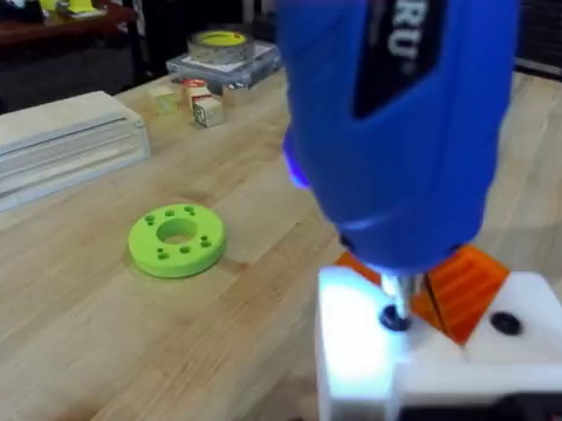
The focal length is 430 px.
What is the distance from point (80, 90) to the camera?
2.817 metres

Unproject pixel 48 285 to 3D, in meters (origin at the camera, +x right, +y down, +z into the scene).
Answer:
(-0.200, 0.065, 0.378)

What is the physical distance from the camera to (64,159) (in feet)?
1.635

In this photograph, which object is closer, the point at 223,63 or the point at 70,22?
the point at 223,63

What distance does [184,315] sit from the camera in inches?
13.93

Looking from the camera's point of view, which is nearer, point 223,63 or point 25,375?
point 25,375

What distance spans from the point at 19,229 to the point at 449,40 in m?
0.459

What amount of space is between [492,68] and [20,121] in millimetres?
539

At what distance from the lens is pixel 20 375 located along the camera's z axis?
0.311 m

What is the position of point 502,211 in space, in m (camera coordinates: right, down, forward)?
(0.252, 0.001, 0.472)

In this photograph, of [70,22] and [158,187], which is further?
[70,22]

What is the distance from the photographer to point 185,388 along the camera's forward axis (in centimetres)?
30.3

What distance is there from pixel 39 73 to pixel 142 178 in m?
3.079

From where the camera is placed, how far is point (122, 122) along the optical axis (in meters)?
0.522

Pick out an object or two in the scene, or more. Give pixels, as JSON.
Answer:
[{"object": "white holder", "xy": [364, 339]}, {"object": "green ring disc", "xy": [176, 239]}]

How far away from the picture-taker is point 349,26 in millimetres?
86

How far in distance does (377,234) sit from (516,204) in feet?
1.476

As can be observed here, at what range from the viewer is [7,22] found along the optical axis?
130.4 cm
